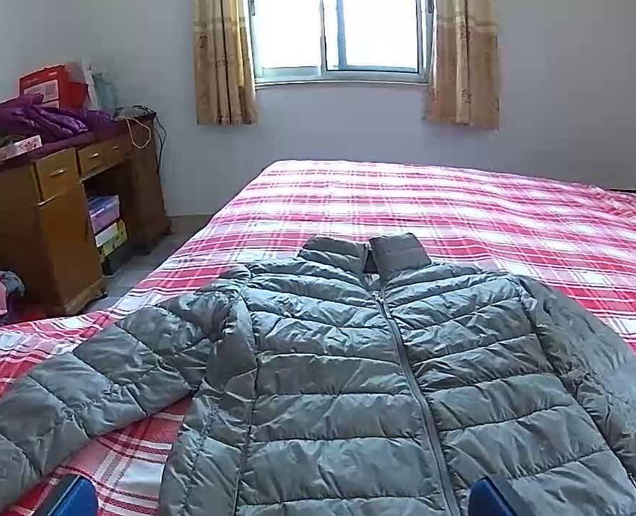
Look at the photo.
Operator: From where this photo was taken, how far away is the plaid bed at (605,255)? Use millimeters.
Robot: The plaid bed at (605,255) sits about 855 mm away.
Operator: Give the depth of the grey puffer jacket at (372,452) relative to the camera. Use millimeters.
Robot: About 362 mm.
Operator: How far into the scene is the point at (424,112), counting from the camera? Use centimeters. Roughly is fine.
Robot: 232 cm from the camera.
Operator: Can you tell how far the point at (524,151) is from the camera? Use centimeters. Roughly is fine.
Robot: Approximately 229 cm.
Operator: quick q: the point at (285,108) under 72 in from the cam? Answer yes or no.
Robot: No.
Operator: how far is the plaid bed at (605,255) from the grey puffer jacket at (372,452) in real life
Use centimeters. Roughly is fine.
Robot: Best guess: 80 cm.
